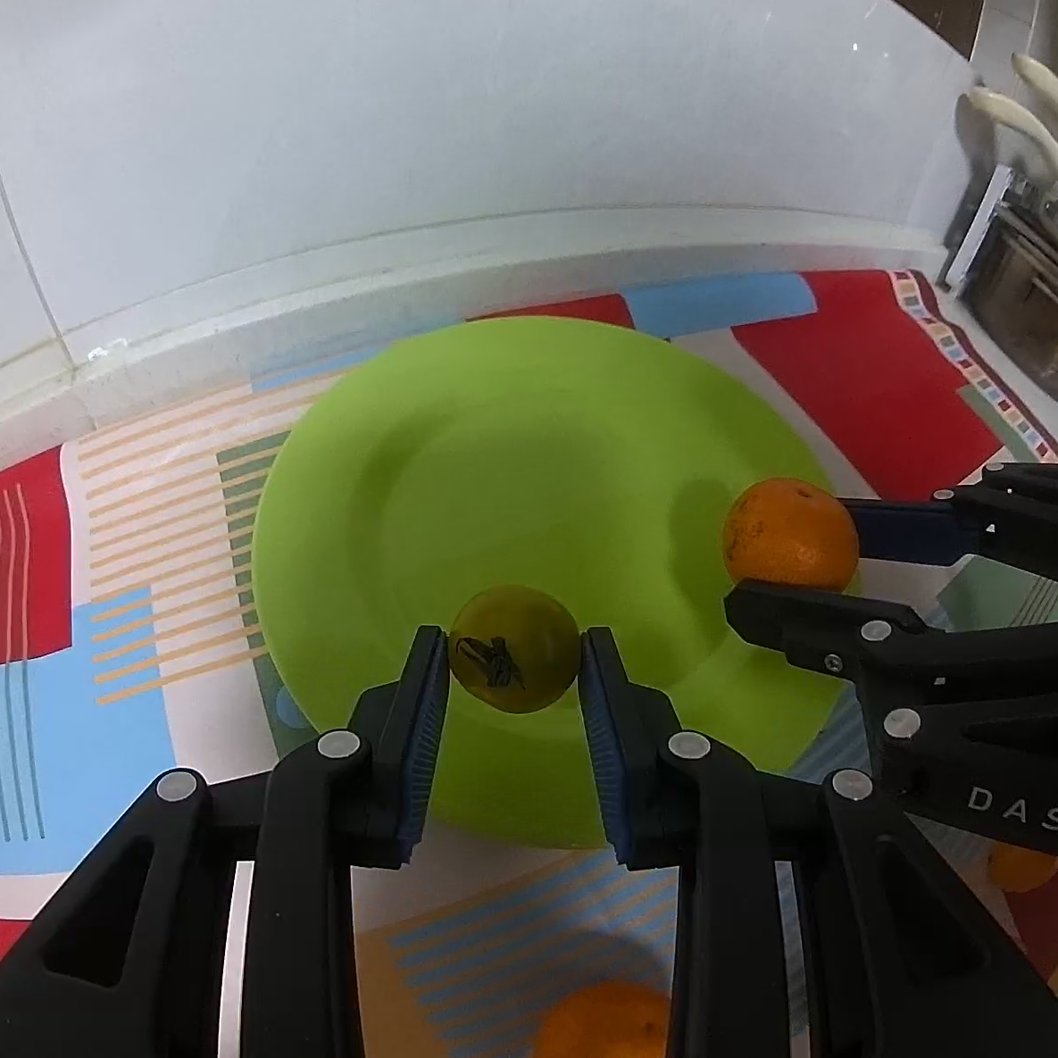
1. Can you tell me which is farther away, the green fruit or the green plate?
green plate
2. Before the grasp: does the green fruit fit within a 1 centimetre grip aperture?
no
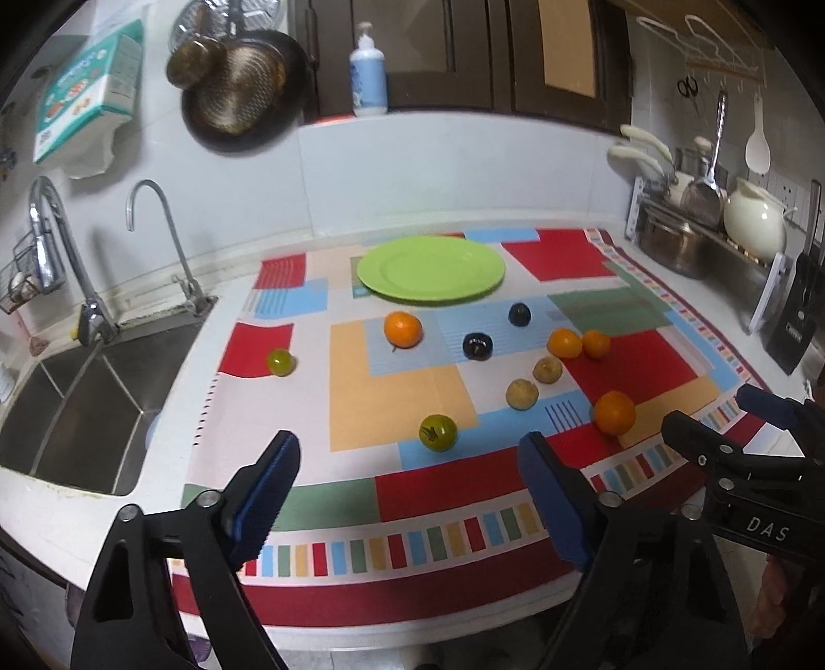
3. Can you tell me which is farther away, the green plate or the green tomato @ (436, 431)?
green plate
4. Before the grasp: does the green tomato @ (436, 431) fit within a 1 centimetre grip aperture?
no
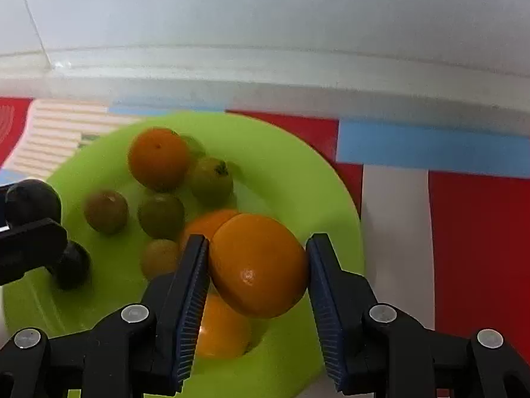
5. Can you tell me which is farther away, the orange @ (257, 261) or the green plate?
green plate
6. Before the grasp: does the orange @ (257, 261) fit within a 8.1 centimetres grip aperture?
yes
